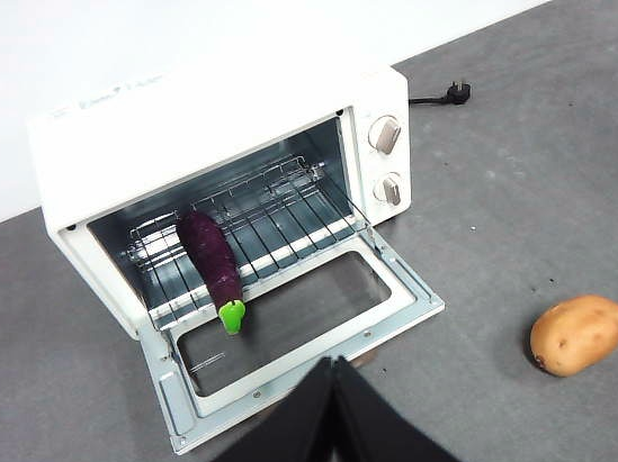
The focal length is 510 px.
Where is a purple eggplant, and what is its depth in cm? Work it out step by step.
Location: (203, 241)
Opposite edges: (202, 277), (235, 260)
Size in pixels = √((235 - 202)² + (277 - 260)²) = 37 px
Physical size ≈ 3.7 cm
Depth = focal length × physical size / size in pixels = 510 × 3.7 / 37 = 51.0 cm
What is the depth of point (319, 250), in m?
0.593
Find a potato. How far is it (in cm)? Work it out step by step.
Location: (583, 328)
Opposite edges: (563, 301), (594, 363)
Size in pixels = √((594 - 563)² + (363 - 301)²) = 69 px
Physical size ≈ 6.1 cm
Depth = focal length × physical size / size in pixels = 510 × 6.1 / 69 = 45.1 cm
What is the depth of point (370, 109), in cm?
50.4
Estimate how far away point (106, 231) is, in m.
0.527
